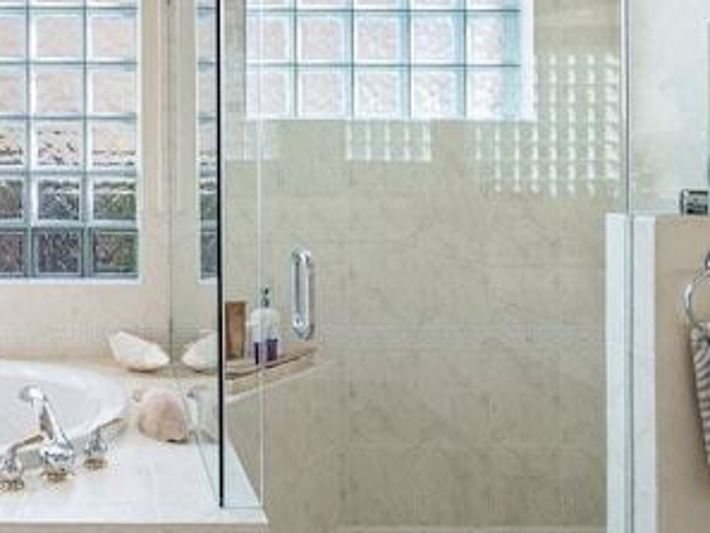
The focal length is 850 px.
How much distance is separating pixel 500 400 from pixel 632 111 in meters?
0.69

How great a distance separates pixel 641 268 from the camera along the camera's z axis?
187 cm

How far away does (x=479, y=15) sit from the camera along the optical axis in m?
1.88

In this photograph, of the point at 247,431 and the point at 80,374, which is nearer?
the point at 247,431

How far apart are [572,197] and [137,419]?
3.76 ft

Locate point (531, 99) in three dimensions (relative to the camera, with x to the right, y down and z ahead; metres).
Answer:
(0.38, -0.37, 1.91)

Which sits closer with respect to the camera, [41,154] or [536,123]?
[536,123]

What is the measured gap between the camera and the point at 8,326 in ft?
9.08

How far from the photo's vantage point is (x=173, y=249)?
2.69 meters

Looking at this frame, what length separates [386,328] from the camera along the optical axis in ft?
6.47

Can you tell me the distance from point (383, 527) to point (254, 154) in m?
0.89

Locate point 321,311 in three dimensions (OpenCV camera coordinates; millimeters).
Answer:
(-79, 98, 1897)

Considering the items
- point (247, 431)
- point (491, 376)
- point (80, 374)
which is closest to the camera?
point (247, 431)

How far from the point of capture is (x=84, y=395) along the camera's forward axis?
232 centimetres

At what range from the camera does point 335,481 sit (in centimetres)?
194

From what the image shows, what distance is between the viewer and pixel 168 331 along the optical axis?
9.21ft

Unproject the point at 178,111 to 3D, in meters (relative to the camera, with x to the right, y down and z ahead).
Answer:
(-0.54, -0.47, 2.52)

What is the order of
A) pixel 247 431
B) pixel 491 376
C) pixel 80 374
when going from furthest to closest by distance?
pixel 80 374 → pixel 491 376 → pixel 247 431

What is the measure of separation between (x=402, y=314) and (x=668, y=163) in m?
0.65

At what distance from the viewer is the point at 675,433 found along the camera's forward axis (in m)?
1.86

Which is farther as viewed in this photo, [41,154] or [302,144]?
[41,154]

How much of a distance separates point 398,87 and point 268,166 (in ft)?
1.17

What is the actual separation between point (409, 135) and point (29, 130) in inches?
61.7
